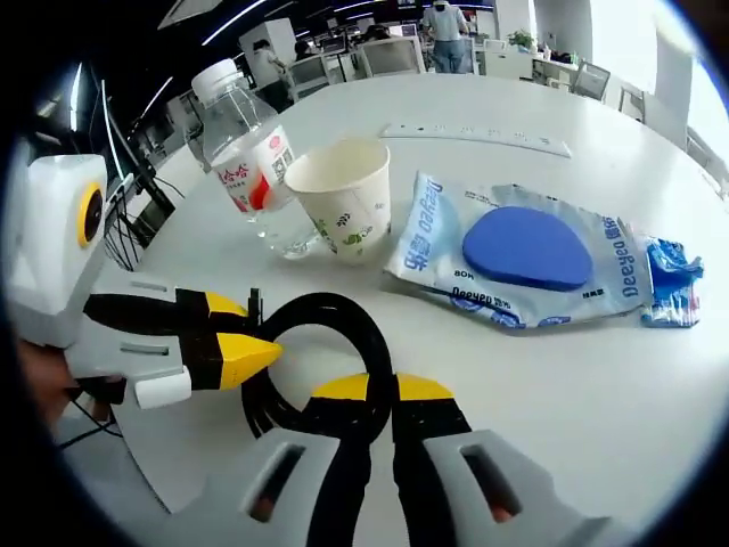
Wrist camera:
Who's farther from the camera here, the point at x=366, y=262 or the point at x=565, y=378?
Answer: the point at x=366, y=262
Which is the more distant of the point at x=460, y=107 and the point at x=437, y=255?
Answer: the point at x=460, y=107
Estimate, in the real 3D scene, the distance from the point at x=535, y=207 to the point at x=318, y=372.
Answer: 21.9 cm
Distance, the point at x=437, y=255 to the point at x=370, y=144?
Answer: 9.3 cm
